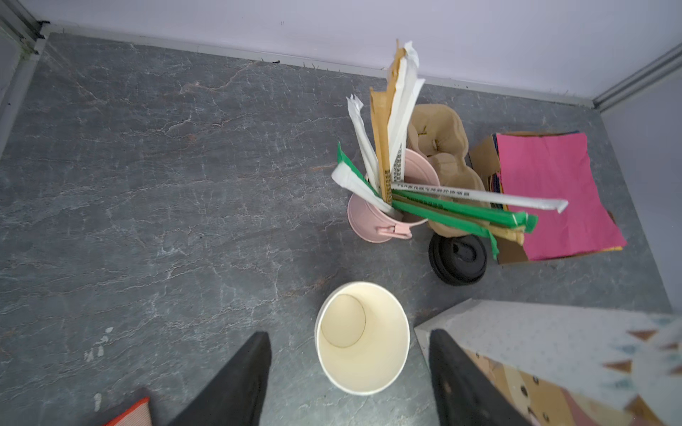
[request] To spot the white stick seen at (458, 192) near the beginning of an edge-to-edge sweep of the photo, should the sweep begin at the right or left edge?
[reply] right
[request] Measuring x from the photo's centre, increasing to the left, is the white stick seen at (458, 192)'s horizontal error negative or positive?
[reply] negative
